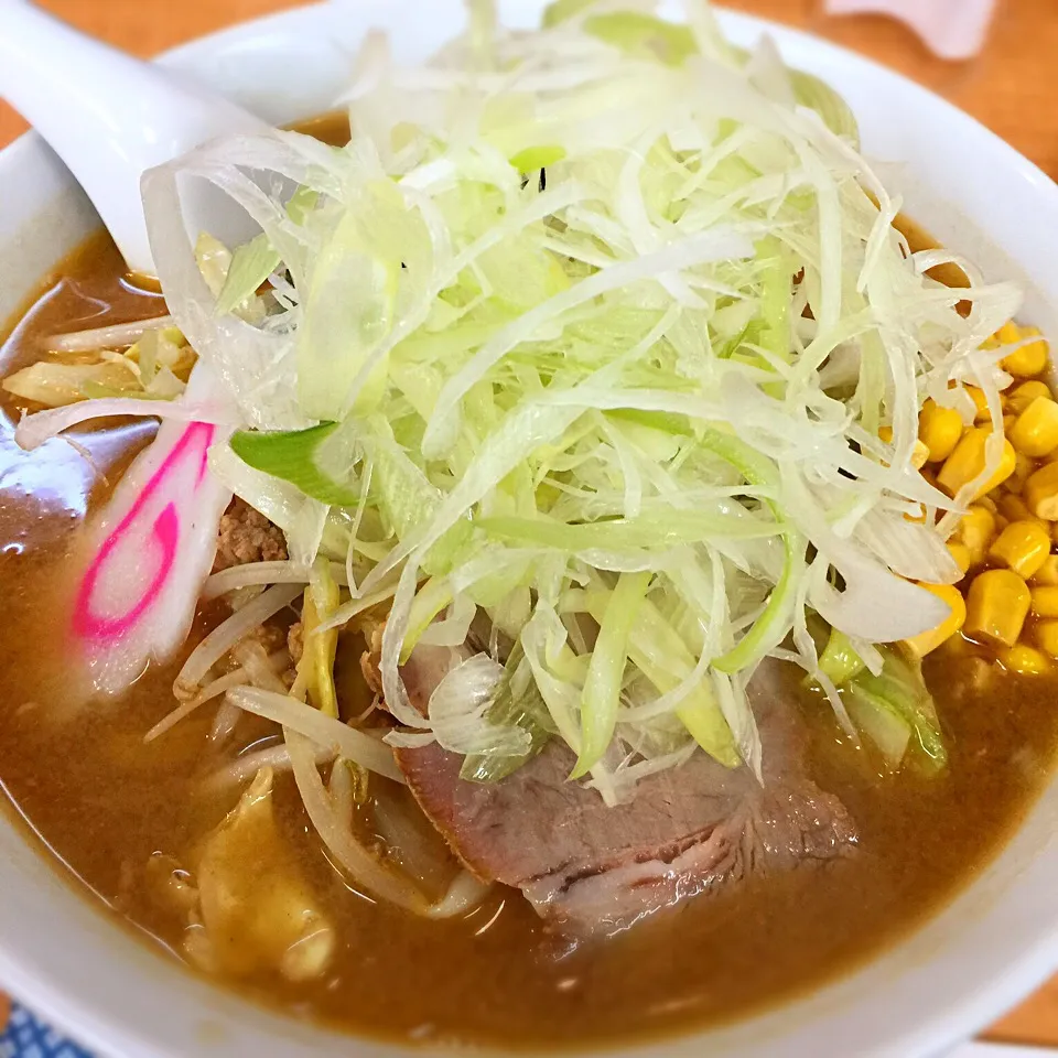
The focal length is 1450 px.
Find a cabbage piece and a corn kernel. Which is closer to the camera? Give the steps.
Cabbage piece: pixel (511, 714), depth: about 21.0 cm
Corn kernel: pixel (974, 463), depth: about 23.8 cm
Compare the depths: 21.0 < 23.8
Closer: cabbage piece
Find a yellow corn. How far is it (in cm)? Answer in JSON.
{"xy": [997, 607], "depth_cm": 23.1}
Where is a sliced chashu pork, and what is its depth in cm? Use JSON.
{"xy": [632, 835], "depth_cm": 21.3}
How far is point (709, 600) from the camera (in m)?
0.202
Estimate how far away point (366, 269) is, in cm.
19.8
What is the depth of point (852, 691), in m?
0.224
